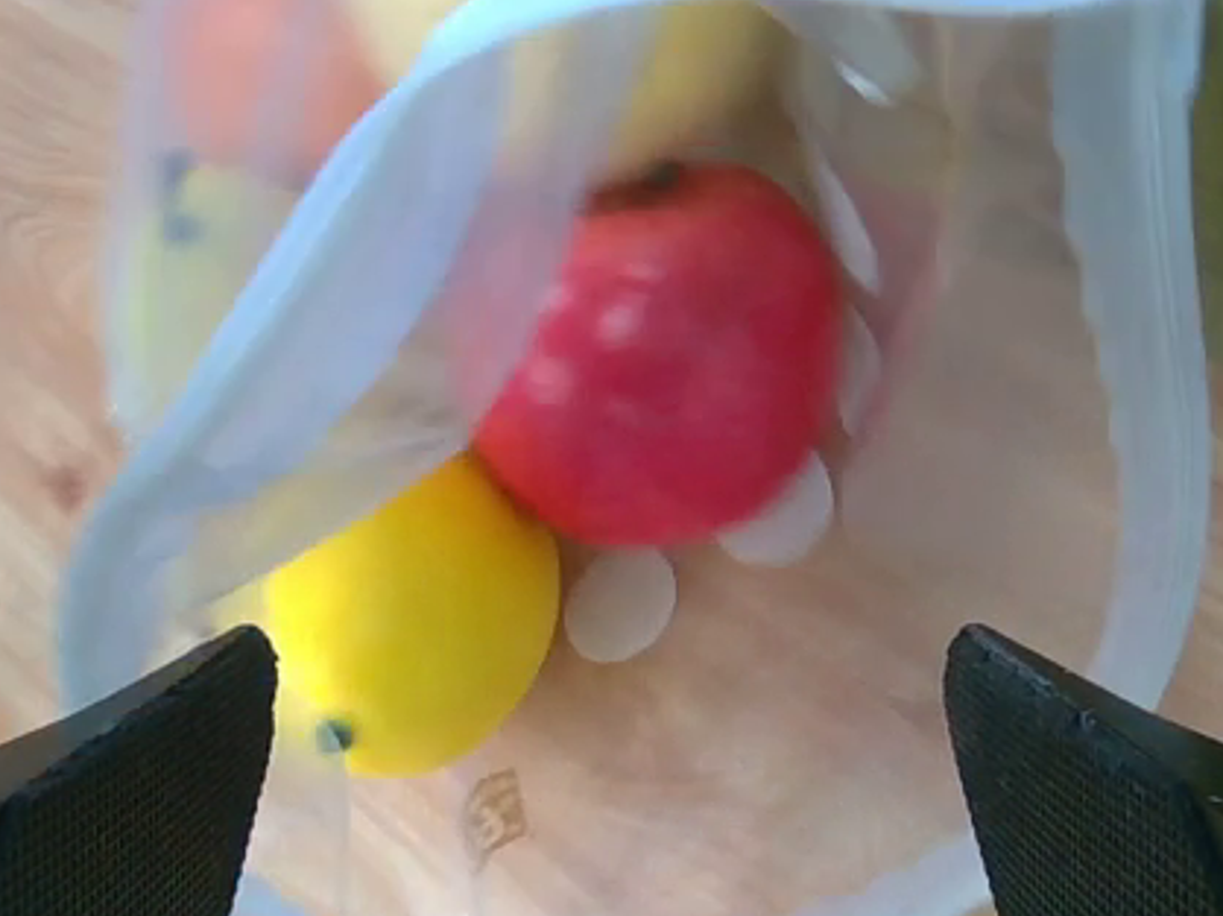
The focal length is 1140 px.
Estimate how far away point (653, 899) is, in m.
0.251
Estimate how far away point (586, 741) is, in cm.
26.4
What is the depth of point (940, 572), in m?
0.240
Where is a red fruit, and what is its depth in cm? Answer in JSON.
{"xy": [668, 402], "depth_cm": 20.7}
